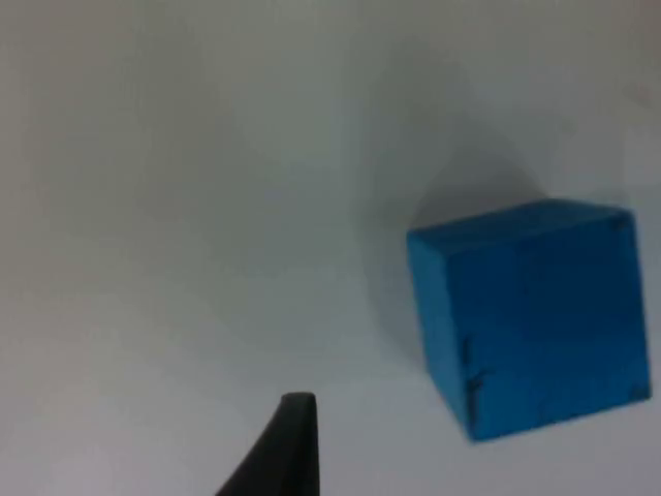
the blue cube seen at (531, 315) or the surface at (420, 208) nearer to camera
It looks like the blue cube seen at (531, 315) is nearer.
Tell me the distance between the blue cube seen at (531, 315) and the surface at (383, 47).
Approximately 3.8 inches.
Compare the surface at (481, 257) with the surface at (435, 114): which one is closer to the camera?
The closer one is the surface at (481, 257).
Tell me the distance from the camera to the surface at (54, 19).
Depth: 7.6 inches.
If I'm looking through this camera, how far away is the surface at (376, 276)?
8.2 inches from the camera.
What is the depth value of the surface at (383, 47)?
The camera is 7.9 inches from the surface at (383, 47).
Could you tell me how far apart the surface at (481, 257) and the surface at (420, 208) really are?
Around 2.1 inches.
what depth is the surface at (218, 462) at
Around 8.4 inches.
